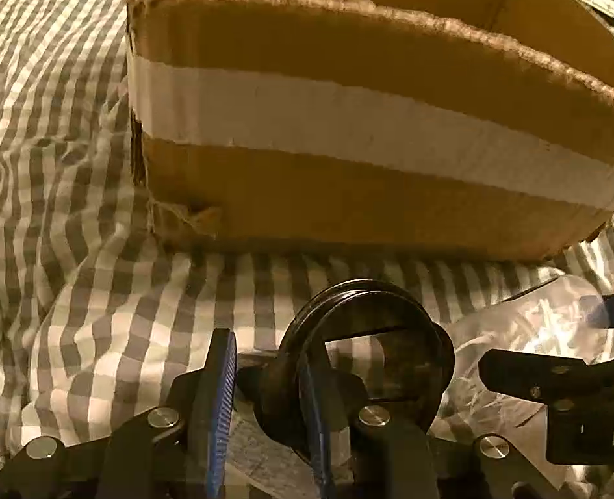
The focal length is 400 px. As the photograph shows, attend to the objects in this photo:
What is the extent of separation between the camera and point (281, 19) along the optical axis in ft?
0.269

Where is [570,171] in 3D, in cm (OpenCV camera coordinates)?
(11.4, -3.2, 14.2)

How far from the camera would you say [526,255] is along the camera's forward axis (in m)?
0.213

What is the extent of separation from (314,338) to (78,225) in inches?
5.65

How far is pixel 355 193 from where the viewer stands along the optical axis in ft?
0.482

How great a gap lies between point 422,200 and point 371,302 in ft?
0.171

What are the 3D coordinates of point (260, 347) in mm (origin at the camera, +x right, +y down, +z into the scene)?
(-20, 42, 166)

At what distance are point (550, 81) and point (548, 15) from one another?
0.211m

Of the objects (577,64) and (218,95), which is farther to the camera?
(577,64)

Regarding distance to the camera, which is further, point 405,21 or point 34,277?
point 34,277

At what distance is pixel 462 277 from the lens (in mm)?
208

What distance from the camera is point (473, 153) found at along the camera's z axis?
13.0 centimetres

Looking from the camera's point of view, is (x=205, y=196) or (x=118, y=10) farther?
(x=118, y=10)

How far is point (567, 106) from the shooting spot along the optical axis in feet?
0.362

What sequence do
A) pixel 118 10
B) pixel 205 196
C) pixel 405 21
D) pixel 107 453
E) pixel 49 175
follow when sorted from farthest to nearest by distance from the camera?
pixel 118 10
pixel 49 175
pixel 205 196
pixel 405 21
pixel 107 453

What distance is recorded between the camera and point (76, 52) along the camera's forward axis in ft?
0.879

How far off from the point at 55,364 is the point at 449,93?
0.180m

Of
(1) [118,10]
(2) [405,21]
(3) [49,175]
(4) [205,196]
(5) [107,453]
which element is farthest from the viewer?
(1) [118,10]

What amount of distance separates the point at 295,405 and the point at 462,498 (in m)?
0.061

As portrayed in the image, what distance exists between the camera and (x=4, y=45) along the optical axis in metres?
0.260

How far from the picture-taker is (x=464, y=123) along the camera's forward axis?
11.7 cm

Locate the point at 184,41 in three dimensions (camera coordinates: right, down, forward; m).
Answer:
(-0.029, -0.050, 0.083)

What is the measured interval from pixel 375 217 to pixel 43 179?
7.45 inches
